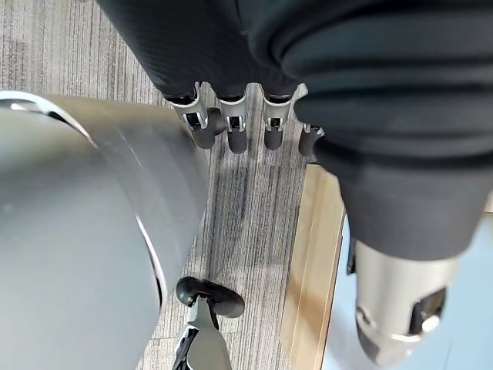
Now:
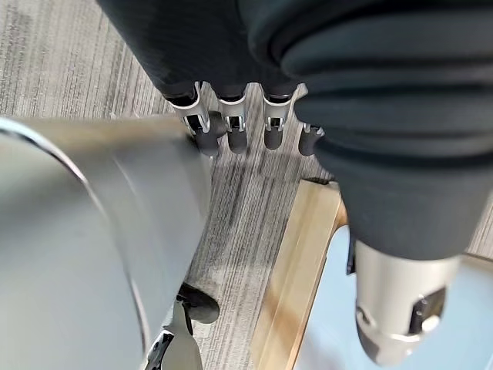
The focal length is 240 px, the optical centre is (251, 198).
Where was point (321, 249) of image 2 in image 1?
[336, 229]
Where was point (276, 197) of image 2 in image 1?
[284, 185]
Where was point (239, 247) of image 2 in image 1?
[254, 239]
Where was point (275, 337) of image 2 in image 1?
[302, 323]
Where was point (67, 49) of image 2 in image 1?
[63, 69]
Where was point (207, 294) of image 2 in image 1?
[230, 288]
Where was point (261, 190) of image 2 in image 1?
[268, 180]
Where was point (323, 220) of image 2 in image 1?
[334, 199]
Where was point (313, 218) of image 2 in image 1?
[324, 200]
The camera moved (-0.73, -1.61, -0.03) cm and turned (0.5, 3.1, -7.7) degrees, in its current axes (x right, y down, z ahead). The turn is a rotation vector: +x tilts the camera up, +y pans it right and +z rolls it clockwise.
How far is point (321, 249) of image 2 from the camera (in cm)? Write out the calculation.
Same point in image 1: (336, 229)
Lens distortion: small
Without the rotation = (336, 229) rotated by (-0.5, -3.1, 7.7) degrees = (317, 241)
Parallax in y = 241 - 249 = -8 px, too small to triangulate
Estimated depth ≈ 45.8 cm
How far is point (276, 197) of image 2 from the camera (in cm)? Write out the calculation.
Same point in image 1: (284, 185)
Lens distortion: small
Without the rotation = (284, 185) rotated by (-0.5, -3.1, 7.7) degrees = (272, 191)
Parallax in y = 191 - 197 = -6 px, too small to triangulate
Estimated depth ≈ 60.6 cm
